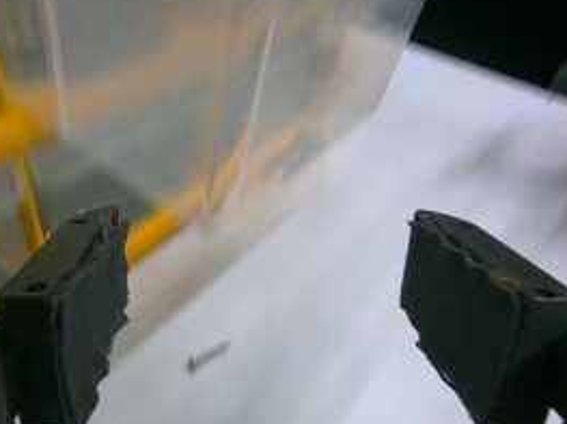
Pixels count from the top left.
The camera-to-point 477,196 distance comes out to 387 millimetres.
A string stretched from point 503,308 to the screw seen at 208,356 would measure 187 millimetres.
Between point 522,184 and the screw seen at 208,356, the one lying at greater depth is point 522,184.
